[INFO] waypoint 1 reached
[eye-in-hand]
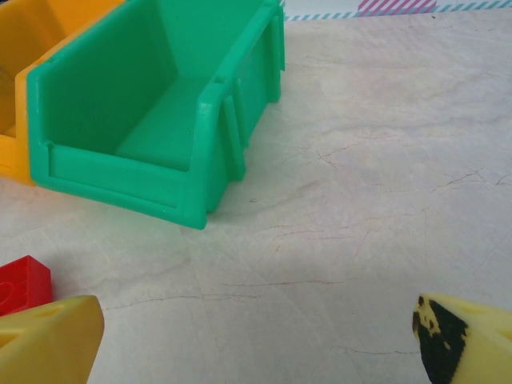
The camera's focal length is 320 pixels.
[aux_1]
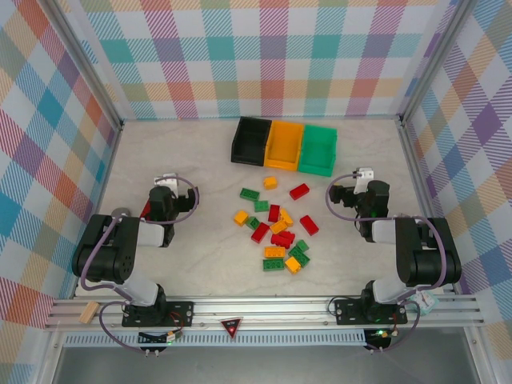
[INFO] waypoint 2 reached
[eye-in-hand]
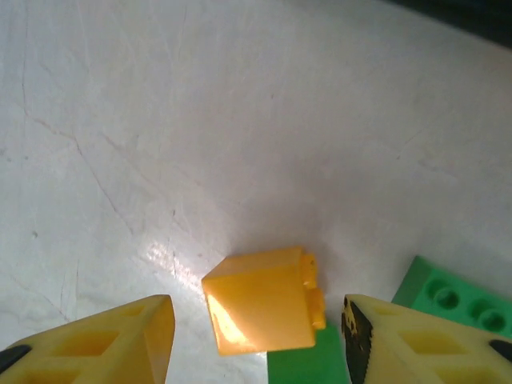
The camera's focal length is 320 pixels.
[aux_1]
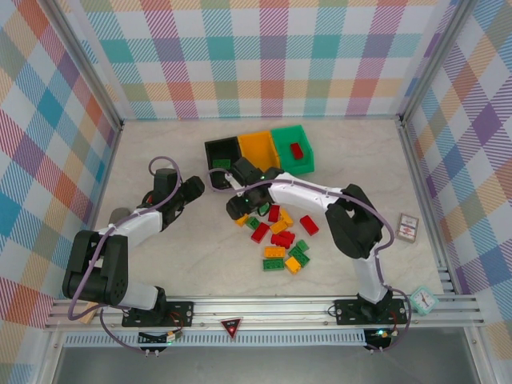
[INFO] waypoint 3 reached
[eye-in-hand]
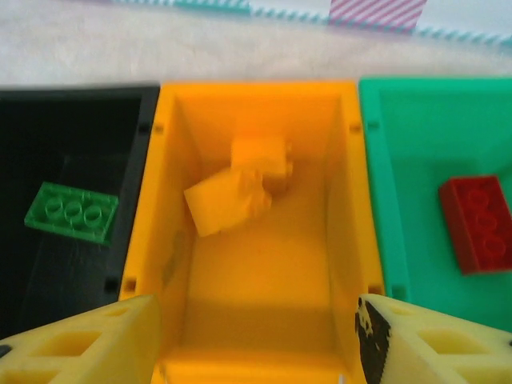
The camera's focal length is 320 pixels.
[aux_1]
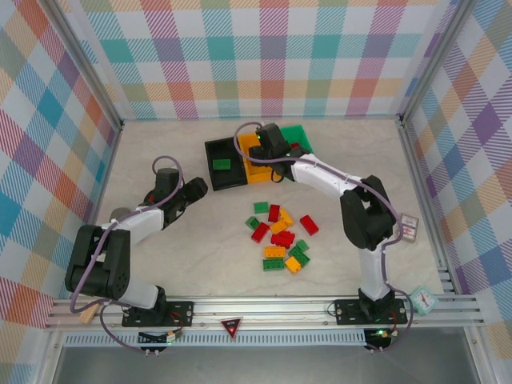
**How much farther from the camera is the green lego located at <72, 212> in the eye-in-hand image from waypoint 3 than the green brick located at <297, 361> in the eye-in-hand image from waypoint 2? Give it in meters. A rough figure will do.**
0.10 meters

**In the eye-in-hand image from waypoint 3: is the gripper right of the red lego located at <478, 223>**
No

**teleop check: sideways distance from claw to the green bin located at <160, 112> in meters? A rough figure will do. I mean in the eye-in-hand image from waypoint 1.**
Left by 0.08 meters

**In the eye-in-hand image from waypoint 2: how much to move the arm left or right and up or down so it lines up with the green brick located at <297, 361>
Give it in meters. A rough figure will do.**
Right by 0.02 meters, down by 0.05 meters

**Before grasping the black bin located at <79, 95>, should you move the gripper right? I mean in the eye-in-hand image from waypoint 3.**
No

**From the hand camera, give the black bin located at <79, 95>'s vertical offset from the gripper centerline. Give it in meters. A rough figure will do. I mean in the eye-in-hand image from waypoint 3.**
Up by 0.04 meters

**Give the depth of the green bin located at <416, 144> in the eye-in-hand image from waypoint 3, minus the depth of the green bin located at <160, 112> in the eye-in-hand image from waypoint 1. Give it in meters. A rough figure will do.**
-0.04 meters

